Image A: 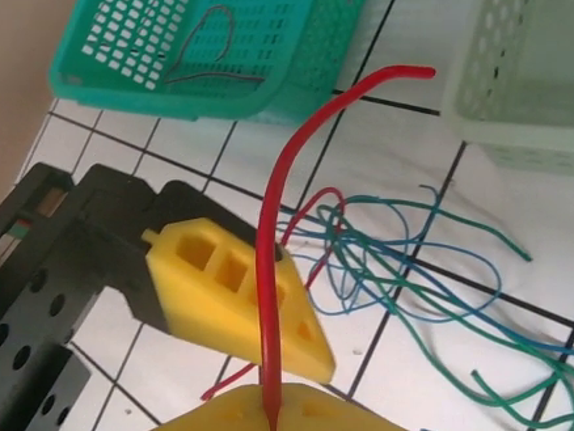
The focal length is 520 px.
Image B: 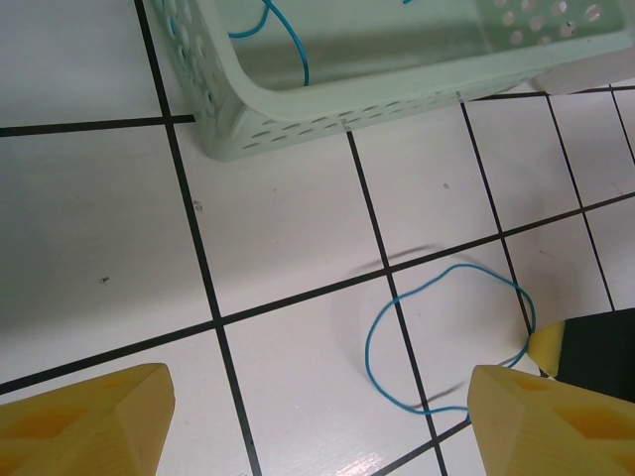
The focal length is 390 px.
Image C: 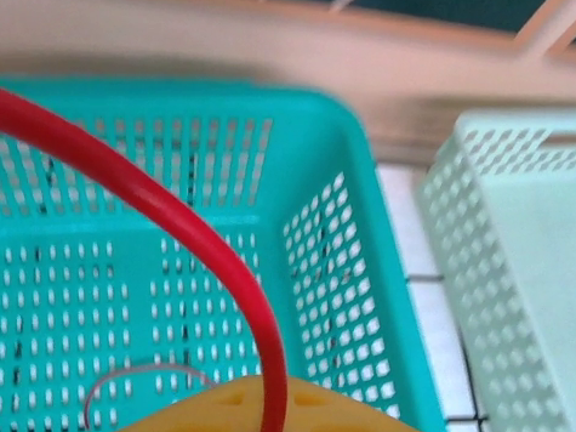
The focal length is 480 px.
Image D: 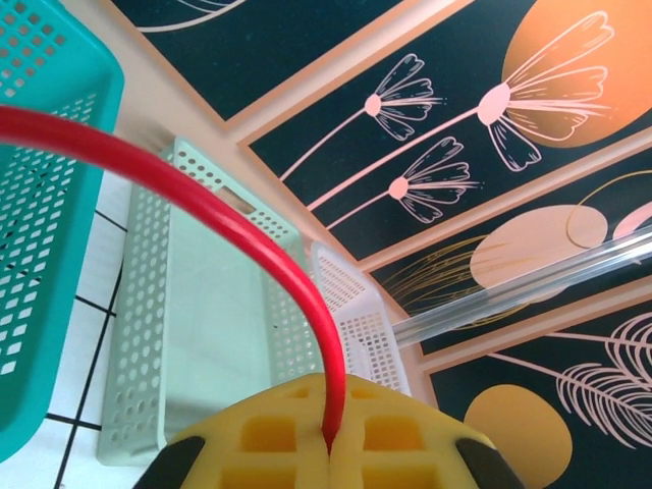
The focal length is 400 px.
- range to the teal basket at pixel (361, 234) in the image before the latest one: 10.2 inches
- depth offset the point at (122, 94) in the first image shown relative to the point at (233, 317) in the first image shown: 9.2 inches
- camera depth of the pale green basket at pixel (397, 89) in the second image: 5.6 inches
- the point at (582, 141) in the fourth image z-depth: 22.8 inches
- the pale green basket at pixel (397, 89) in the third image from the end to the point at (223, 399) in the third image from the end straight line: 5.9 inches
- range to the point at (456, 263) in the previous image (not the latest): 13.9 inches
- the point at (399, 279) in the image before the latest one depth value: 9.5 inches
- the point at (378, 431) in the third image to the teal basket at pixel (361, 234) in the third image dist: 7.6 inches
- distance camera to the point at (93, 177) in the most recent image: 11.3 inches
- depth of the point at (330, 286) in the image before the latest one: 11.1 inches
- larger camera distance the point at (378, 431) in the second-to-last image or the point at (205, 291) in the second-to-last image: the point at (205, 291) in the second-to-last image
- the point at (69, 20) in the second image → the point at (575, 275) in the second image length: 14.0 inches
